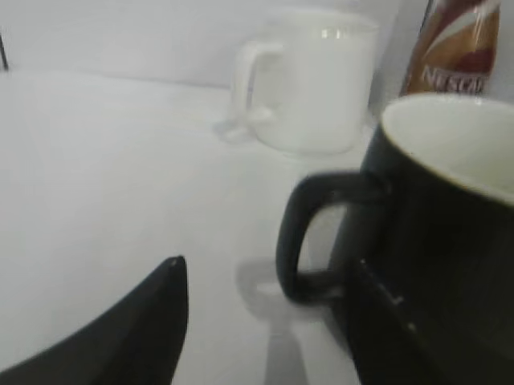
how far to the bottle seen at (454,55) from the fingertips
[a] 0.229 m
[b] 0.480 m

a

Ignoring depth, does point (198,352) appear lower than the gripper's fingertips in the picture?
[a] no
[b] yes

b

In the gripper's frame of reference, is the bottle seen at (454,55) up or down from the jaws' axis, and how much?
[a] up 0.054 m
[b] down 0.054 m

a

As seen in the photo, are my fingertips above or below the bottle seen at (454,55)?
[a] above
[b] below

b

